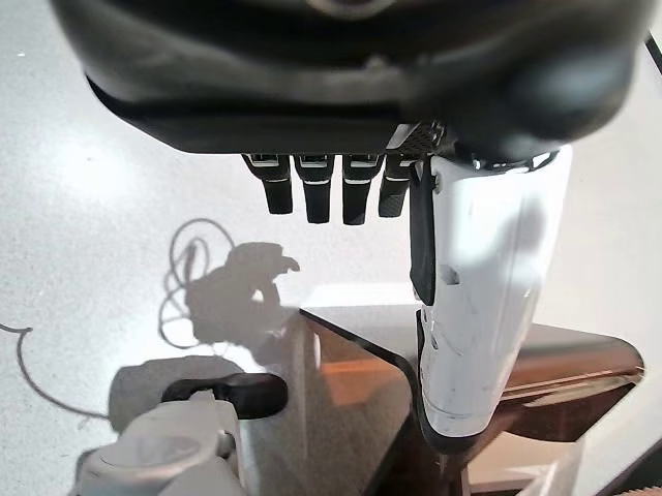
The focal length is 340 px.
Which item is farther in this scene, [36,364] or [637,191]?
[637,191]

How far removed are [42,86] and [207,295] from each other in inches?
16.76

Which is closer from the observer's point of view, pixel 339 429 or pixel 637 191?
pixel 339 429

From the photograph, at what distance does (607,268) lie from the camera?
906mm

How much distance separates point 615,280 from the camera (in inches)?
35.62

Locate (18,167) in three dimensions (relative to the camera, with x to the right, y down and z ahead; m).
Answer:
(-0.478, -0.114, 0.494)

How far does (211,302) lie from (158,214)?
0.167 metres

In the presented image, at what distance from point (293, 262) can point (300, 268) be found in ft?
0.053

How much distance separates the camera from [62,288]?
0.478 metres

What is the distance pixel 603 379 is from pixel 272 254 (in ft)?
1.567

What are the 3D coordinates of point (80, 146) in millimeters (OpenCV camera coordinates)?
(-412, -156, 529)

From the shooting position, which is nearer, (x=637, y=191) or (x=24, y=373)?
(x=24, y=373)

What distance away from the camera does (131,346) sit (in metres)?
0.488

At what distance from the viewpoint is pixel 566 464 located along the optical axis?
0.703 metres

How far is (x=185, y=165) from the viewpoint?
22.80 inches

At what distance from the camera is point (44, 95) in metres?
0.529

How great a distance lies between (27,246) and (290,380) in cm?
43.3

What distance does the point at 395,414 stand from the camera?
0.596 metres

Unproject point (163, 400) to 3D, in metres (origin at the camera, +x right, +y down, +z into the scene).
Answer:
(-0.250, 0.223, 0.476)

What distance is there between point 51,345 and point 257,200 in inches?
14.24

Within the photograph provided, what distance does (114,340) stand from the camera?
1.583 ft
